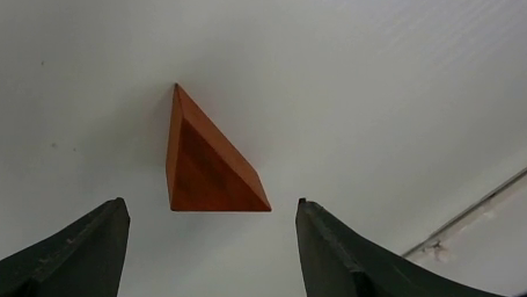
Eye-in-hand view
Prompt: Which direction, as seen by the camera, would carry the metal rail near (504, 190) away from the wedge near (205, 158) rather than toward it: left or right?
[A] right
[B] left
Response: A

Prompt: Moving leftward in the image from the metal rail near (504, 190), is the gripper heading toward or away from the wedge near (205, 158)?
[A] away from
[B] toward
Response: B

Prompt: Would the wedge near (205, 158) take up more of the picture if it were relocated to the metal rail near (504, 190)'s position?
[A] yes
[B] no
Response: B

